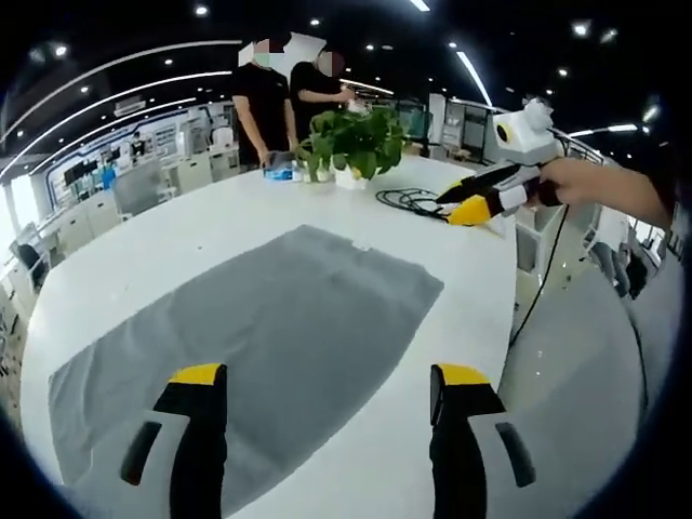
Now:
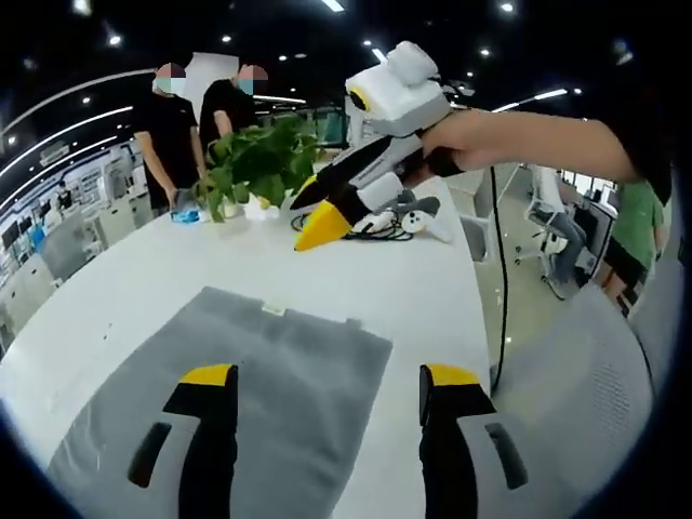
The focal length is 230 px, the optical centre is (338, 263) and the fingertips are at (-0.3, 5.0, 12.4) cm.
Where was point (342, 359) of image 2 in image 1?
[407, 285]
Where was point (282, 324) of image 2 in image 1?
[366, 256]
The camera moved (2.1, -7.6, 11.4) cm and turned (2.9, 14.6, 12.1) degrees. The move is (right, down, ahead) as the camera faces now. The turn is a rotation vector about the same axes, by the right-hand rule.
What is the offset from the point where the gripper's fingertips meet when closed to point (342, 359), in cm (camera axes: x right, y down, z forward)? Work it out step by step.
In image 1: (407, 285)
Lens distortion: too large to triangulate
Depth ≈ 25.9 cm
Right of the camera ≈ 0.4 cm
Down from the camera ≈ 11.5 cm
Offset = (right, down, depth) − fingertips = (0.4, 11.5, 25.9) − (-0.3, 5.0, 12.4) = (0.7, 6.5, 13.5) cm
Between the fingers? no
